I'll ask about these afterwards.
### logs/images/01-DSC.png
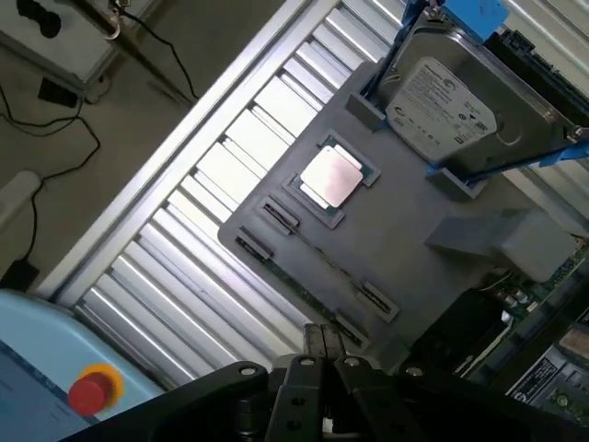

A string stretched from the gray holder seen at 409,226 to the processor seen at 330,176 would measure 8 cm.
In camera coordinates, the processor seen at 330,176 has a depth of 31 cm.
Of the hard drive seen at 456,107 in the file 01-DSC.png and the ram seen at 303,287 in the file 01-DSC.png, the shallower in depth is the hard drive.
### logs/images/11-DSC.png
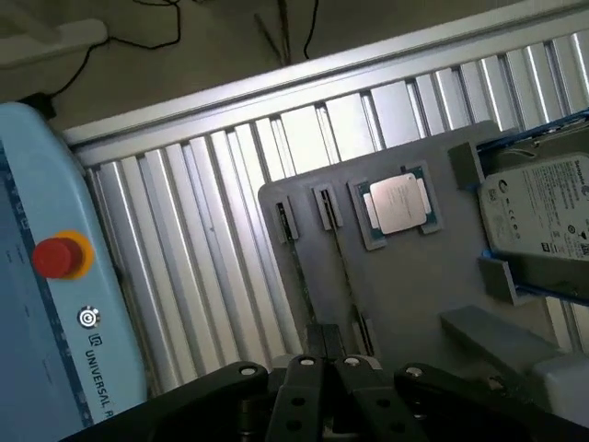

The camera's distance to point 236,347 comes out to 31 cm.
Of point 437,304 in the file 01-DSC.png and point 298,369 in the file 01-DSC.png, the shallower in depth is point 298,369 in the file 01-DSC.png.
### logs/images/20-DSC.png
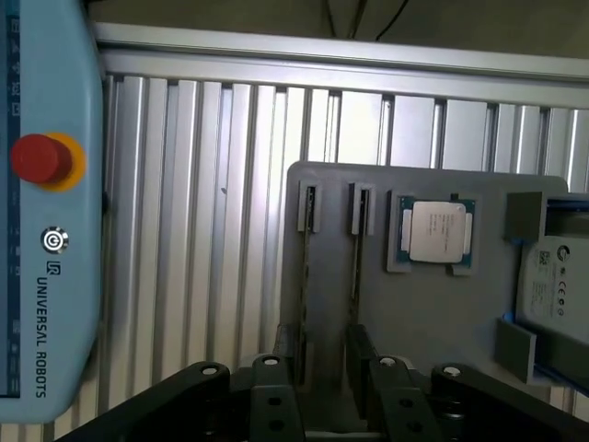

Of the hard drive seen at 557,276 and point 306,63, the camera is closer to the hard drive seen at 557,276.
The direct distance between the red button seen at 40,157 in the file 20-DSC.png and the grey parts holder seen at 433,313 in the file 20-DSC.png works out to 28 cm.
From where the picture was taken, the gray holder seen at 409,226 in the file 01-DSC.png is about 32 cm away.
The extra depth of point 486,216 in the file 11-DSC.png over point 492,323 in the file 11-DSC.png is 4 cm.
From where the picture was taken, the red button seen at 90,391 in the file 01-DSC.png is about 27 cm away.
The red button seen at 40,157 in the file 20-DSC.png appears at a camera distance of 21 cm.
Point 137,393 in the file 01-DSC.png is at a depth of 29 cm.
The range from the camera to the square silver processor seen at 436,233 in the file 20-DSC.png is 25 cm.
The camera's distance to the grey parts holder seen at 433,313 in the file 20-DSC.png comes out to 27 cm.
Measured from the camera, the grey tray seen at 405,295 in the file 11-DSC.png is 30 cm away.
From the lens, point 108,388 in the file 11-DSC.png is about 27 cm away.
